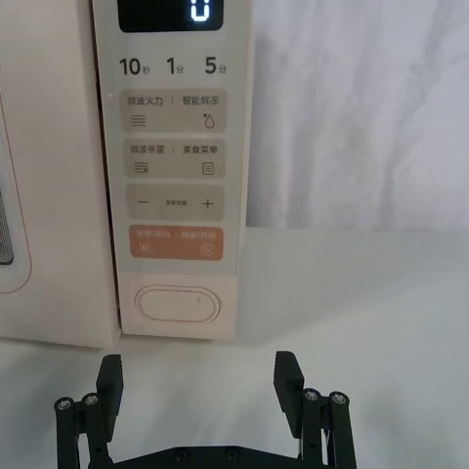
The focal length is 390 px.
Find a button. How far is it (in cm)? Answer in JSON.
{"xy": [178, 304], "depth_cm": 26.0}
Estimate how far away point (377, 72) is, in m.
0.463
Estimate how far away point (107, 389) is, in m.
0.155
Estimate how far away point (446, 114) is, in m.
0.472
